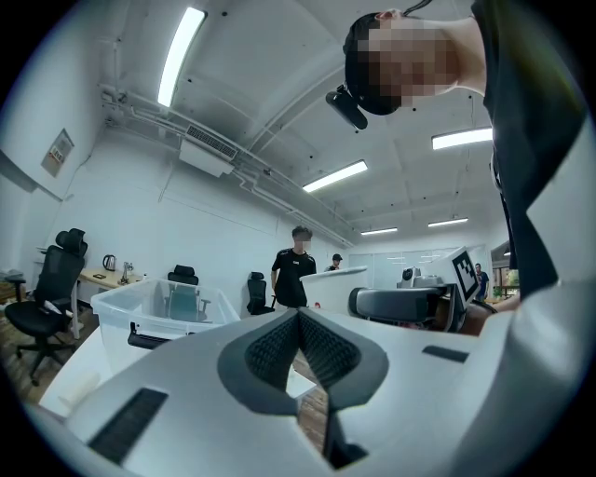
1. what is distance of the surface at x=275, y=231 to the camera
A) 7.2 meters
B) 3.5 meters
B
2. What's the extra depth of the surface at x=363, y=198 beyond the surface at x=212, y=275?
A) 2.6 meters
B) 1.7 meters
B
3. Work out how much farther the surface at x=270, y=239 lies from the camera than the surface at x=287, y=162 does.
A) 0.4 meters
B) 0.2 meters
A
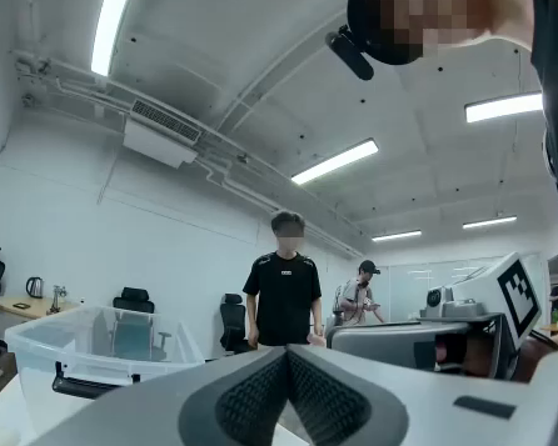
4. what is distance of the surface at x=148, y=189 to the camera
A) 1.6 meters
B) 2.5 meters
B
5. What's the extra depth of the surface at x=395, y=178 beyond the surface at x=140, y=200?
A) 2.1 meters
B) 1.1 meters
B
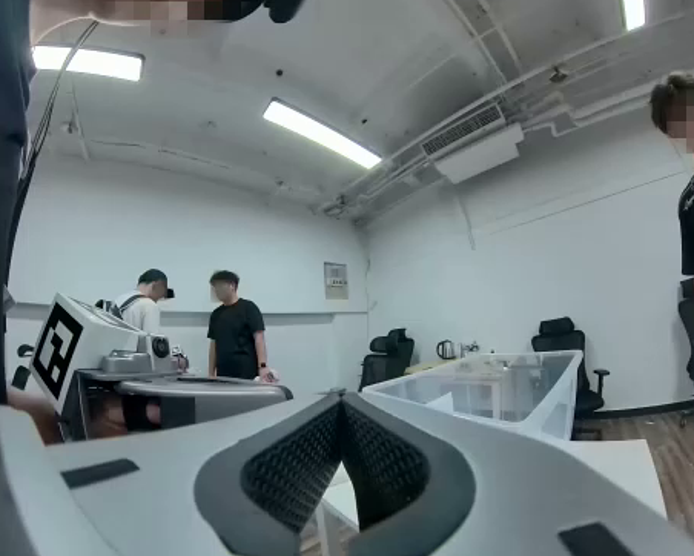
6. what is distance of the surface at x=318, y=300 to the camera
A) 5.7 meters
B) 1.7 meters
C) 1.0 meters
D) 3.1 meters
D
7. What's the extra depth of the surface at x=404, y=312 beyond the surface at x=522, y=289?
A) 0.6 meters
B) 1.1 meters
B
